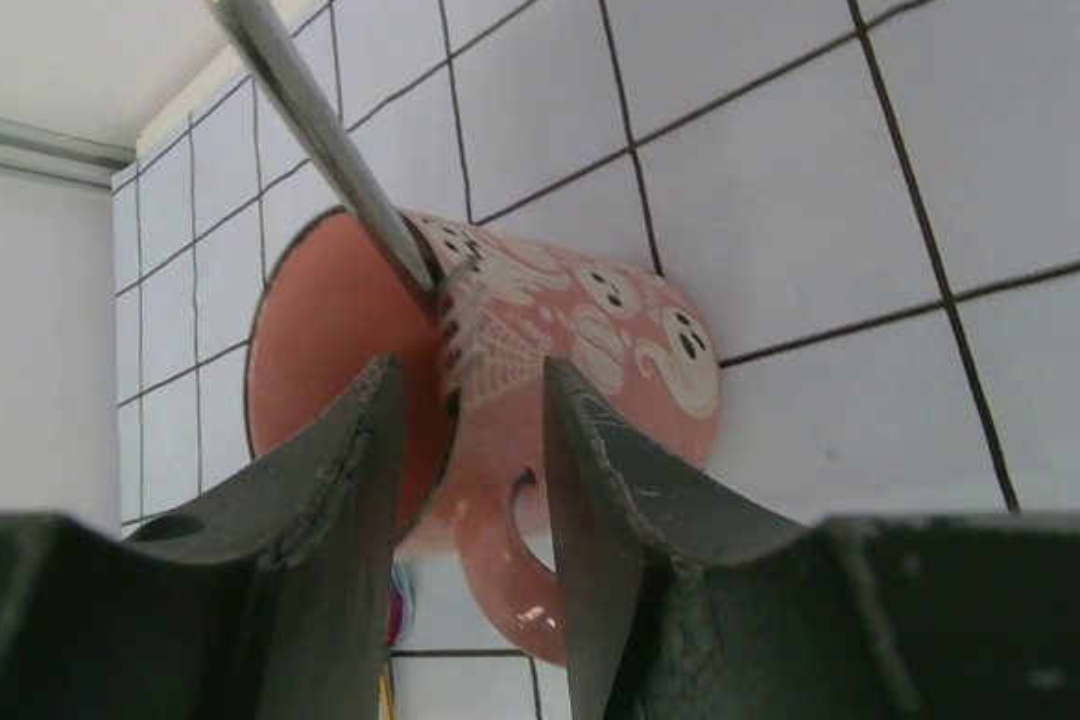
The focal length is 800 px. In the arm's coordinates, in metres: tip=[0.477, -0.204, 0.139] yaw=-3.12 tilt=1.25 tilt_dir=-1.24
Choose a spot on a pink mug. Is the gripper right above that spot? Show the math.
Pink mug: pixel (549, 303)
Where the gripper would land: (758, 410)
Gap right in the image ≈ -0.014 m
Gap up in the image ≈ 0.022 m
Image right, in the arm's axes = (cos(yaw), sin(yaw)) = (cos(-3.12), sin(-3.12)) = (-1.000, -0.022)
Image up, in the arm's axes = (-sin(yaw), cos(yaw)) = (0.022, -1.000)
Move = gap right × image right + gap up × image up = -0.014 × (-1.000, -0.022) + 0.022 × (0.022, -1.000) = (0.014, -0.022) m
New position = tip + move = (0.477, -0.204) + (0.014, -0.022) = (0.491, -0.226) m
Distance to move = √(0.014² + (-0.022)²) = 0.026 m
Lined up (within 0.02 m)? 0.026 ≥ 0.02, so no
